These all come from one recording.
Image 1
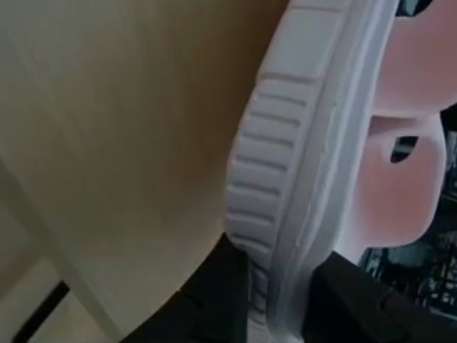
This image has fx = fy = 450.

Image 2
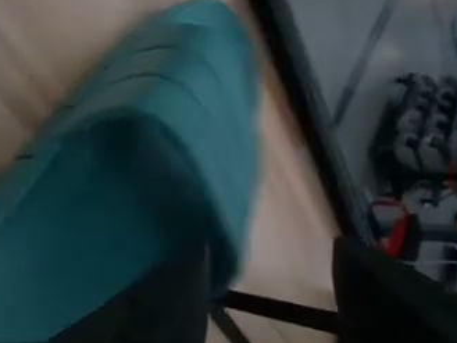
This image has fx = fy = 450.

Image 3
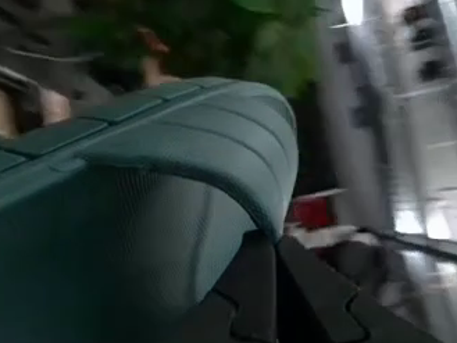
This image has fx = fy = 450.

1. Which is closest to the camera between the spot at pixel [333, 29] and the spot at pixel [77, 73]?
The spot at pixel [77, 73].
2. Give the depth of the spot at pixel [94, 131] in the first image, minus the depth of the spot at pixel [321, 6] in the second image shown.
-242.4 centimeters.
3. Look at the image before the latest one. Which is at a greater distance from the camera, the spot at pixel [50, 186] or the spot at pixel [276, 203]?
The spot at pixel [276, 203].
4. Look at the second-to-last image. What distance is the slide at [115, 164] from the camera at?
~17.8 centimeters.
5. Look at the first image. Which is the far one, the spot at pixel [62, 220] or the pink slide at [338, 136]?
The spot at pixel [62, 220].
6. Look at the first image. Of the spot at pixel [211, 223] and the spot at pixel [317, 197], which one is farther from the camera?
The spot at pixel [211, 223].
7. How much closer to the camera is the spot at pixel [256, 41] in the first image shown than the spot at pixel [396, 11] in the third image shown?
400.0 centimeters.
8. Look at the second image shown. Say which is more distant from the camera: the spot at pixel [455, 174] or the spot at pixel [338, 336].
The spot at pixel [455, 174].
